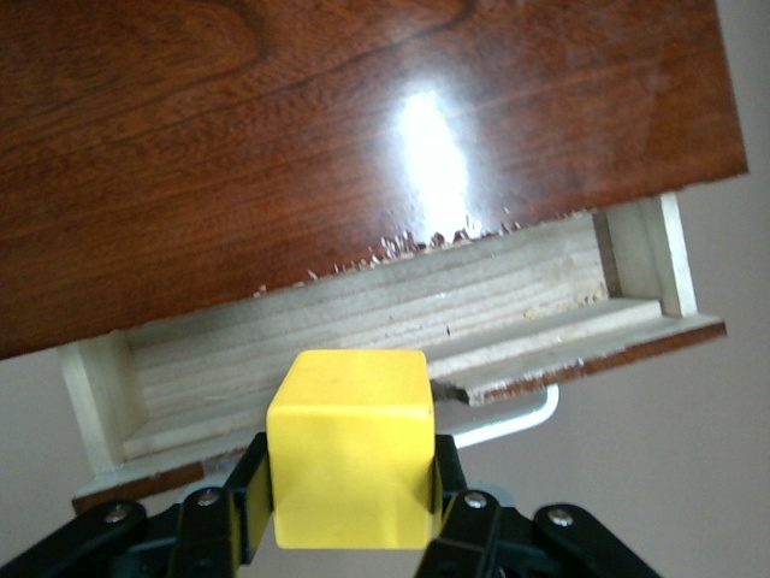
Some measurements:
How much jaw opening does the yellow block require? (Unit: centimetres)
4.8

